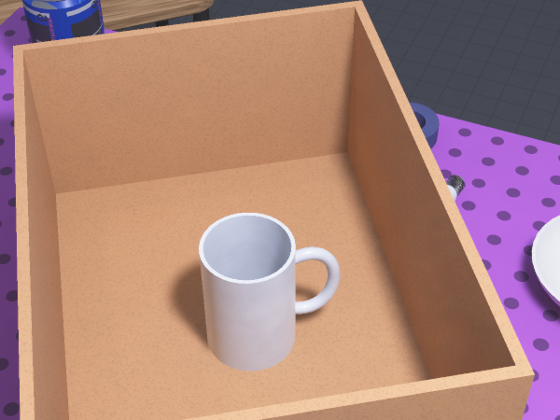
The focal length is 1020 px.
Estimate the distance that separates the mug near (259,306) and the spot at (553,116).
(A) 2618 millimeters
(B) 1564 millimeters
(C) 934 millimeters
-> (B)
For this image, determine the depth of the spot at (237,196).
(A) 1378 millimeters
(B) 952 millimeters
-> (B)
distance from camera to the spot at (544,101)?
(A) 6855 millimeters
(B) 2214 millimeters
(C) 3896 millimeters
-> (B)
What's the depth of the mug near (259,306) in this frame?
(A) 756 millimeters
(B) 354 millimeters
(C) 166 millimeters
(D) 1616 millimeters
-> (A)
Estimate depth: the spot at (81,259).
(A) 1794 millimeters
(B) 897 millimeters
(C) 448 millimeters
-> (B)
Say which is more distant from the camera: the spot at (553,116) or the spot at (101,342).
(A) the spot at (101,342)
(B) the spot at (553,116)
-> (B)
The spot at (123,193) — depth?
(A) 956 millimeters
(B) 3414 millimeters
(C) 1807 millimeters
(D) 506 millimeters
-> (A)
